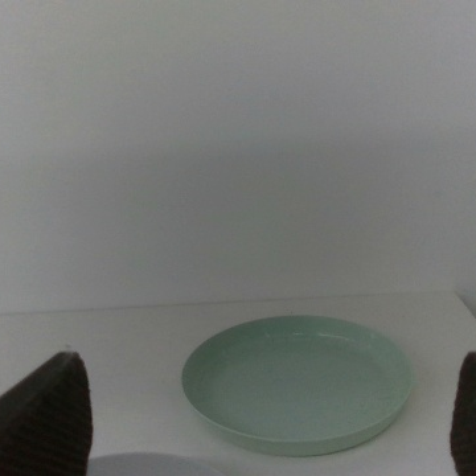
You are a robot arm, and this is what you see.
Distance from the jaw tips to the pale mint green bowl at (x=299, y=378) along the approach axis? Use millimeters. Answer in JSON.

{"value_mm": 327}

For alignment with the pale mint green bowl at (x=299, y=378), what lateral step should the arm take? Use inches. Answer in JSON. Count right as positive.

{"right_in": 1.6}

